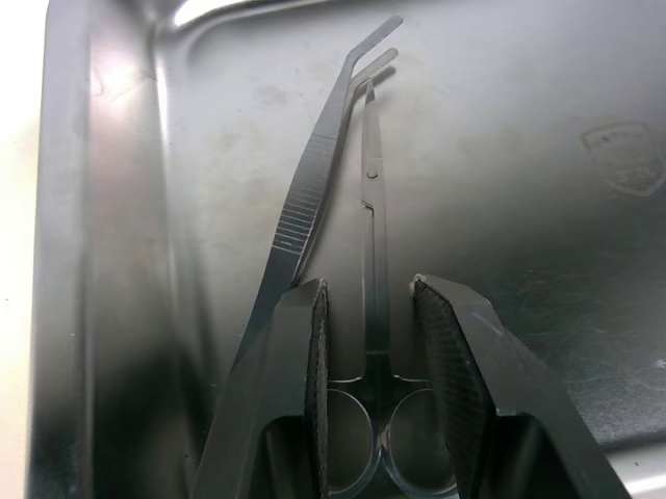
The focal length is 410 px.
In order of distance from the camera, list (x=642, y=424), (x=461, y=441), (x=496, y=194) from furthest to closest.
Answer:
1. (x=496, y=194)
2. (x=642, y=424)
3. (x=461, y=441)

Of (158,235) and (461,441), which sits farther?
(158,235)

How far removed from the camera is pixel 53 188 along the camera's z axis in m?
0.094

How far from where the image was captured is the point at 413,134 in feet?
0.403

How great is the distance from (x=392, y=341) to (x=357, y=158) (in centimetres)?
5.2

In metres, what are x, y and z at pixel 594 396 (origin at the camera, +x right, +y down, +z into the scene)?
(0.060, 0.035, 0.094)

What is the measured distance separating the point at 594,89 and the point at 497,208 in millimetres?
56

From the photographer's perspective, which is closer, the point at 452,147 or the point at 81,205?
the point at 81,205

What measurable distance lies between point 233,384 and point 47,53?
105mm

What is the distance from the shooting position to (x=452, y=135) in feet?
0.402

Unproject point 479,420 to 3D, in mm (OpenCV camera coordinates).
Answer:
(22, 26, 62)

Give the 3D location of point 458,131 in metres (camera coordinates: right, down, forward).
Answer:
(0.037, -0.035, 0.123)

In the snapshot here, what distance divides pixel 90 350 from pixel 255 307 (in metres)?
0.037

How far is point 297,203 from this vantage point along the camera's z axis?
11.5cm

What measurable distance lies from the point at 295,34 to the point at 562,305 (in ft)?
0.381

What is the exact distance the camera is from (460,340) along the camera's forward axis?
7.1cm

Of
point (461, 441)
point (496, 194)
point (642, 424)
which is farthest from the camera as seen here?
point (496, 194)

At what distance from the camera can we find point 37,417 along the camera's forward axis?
73 mm

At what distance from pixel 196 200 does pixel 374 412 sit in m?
0.075

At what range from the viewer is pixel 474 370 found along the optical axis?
2.56 inches

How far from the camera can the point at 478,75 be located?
0.130 metres

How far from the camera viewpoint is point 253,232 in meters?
0.114
